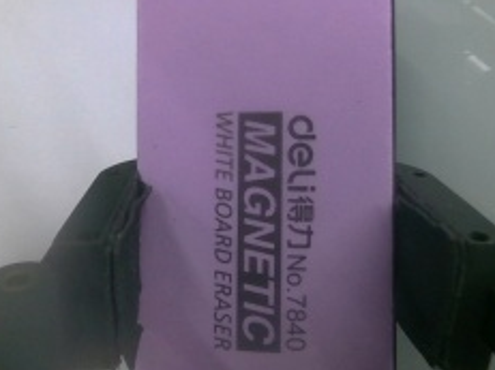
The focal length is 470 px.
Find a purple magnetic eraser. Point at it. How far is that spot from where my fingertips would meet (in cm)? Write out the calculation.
Where the fingertips would meet: at (254, 193), depth: about 11.2 cm
Purple magnetic eraser: at (264, 152), depth: about 8.4 cm
Ahead = object depth - fingertip depth = 8.4 - 11.2 = -2.8 cm
Right of the fingertips: about 0.0 cm
Down from the fingertips: about -0.9 cm
Total distance = sqrt(ahead^2 + right^2 + down^2) = sqrt((-2.8)^2 + 0.0^2 + (-0.9)^2) = 2.9 cm
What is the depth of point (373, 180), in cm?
8.2
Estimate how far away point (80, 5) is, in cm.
35.7
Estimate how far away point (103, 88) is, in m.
0.310
